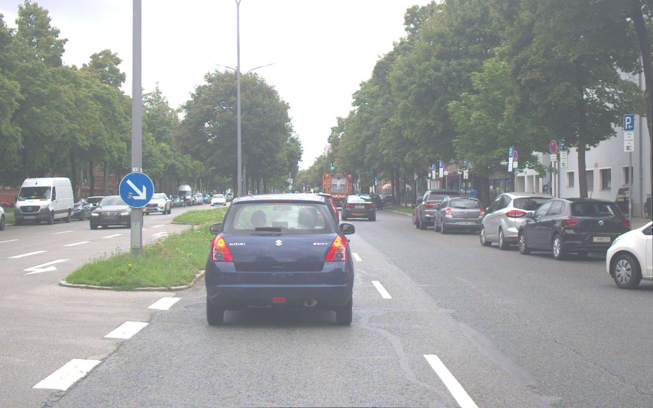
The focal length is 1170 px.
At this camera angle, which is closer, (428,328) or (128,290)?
(428,328)

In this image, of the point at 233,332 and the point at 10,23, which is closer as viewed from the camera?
the point at 233,332

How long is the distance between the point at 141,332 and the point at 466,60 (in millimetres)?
40749

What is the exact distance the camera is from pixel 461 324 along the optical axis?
13.7 m

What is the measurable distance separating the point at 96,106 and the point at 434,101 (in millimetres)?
30660

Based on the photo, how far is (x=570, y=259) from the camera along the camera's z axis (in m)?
26.8

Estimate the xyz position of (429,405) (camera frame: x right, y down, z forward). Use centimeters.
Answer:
(76, 148, 847)

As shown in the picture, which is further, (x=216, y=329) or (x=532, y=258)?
(x=532, y=258)

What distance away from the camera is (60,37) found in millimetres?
70814

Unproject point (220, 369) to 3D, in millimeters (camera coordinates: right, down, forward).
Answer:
(-908, 1470, 10181)

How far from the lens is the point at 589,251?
27.0 meters

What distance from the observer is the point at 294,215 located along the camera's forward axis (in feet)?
41.7

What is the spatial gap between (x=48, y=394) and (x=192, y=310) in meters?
6.44

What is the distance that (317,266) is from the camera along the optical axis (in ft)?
41.2

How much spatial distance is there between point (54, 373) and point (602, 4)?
752 inches

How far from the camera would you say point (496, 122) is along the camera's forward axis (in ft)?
151

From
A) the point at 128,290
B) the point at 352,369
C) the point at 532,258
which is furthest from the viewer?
the point at 532,258

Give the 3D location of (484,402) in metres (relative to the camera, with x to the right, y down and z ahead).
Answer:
(1.18, 1.49, 8.60)

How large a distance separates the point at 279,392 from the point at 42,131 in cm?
5782

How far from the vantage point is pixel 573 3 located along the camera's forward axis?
90.4ft

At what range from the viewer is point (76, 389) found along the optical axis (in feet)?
29.5

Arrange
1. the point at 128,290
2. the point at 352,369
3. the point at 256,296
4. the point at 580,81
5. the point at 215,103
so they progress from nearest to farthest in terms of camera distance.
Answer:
the point at 352,369
the point at 256,296
the point at 128,290
the point at 580,81
the point at 215,103

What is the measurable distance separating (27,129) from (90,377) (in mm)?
50225
